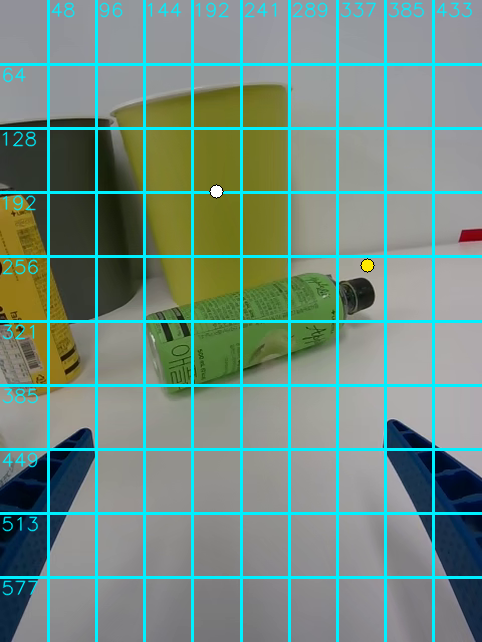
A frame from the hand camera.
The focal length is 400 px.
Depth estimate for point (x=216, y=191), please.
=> It's about 16.2 inches away.
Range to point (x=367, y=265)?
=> 21.8 inches.
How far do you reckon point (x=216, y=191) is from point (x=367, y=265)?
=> Best guess: 10.0 inches.
